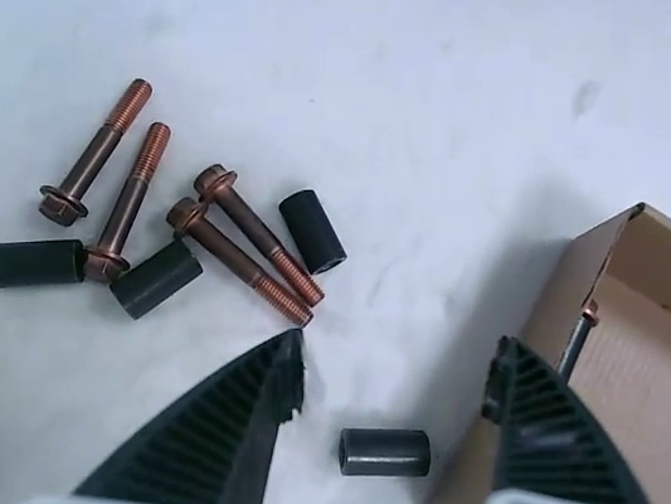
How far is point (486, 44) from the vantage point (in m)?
0.303

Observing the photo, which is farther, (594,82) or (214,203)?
(594,82)

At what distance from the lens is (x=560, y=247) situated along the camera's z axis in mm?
275

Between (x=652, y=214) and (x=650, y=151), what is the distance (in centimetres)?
8.9

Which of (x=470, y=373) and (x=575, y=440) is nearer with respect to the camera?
(x=575, y=440)

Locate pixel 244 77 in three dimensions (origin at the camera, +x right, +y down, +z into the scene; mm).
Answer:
(-44, -84, 276)

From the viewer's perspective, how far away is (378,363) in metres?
0.246

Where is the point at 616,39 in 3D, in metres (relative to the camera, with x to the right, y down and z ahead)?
(0.157, -0.118, 0.317)

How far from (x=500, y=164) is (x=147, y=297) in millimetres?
178

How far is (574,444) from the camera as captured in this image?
0.092 metres

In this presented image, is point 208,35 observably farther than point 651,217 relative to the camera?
Yes

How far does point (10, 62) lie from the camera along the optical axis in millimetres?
260

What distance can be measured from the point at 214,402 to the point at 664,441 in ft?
0.758

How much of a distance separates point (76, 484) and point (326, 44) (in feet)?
0.742

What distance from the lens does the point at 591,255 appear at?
23.8 cm

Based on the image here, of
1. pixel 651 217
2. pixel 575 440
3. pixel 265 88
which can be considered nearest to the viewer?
pixel 575 440

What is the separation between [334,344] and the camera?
0.245m

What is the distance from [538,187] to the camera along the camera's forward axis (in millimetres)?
283

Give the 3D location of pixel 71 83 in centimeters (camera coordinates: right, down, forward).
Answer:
(-12.0, -7.7, 26.1)

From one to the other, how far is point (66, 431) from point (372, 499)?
0.403 ft

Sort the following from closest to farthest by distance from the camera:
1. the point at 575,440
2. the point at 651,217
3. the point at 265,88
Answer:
the point at 575,440
the point at 651,217
the point at 265,88

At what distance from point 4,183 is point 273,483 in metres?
0.169

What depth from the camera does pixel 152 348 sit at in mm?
234
